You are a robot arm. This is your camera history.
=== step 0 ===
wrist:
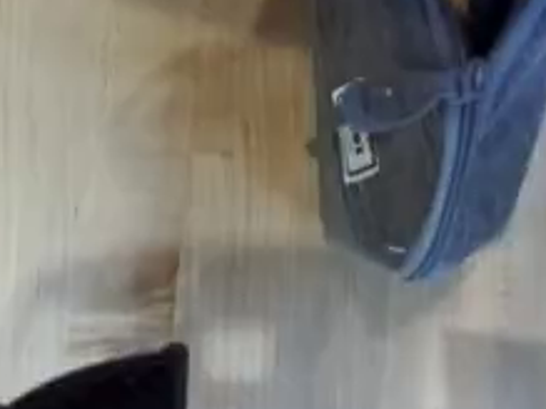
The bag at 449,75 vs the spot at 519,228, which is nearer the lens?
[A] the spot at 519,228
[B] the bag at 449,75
B
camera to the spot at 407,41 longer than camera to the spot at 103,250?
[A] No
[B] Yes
A
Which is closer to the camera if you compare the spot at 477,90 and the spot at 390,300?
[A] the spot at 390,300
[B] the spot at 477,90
B
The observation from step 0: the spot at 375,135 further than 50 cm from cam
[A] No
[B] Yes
A
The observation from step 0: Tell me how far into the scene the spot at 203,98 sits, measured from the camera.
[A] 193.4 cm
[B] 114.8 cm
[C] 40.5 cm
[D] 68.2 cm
C
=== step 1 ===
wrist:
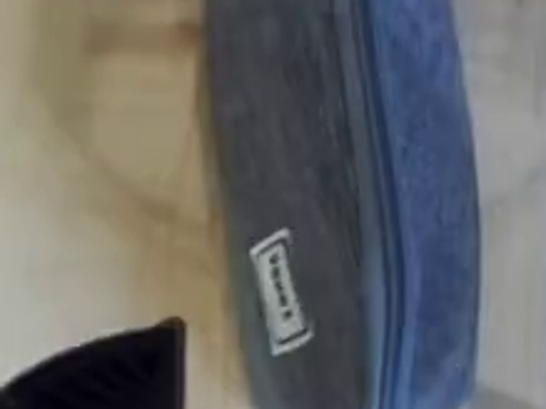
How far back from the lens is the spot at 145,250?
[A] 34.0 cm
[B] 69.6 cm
A
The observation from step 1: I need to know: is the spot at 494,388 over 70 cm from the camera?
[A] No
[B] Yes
A
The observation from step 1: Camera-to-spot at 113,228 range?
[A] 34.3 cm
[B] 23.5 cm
A
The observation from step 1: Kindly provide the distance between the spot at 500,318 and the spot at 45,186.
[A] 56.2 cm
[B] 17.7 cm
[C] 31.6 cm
B
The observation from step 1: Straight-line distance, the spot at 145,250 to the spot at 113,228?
1.6 cm
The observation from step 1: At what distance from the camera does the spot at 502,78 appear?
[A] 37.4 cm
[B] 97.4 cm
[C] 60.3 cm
A
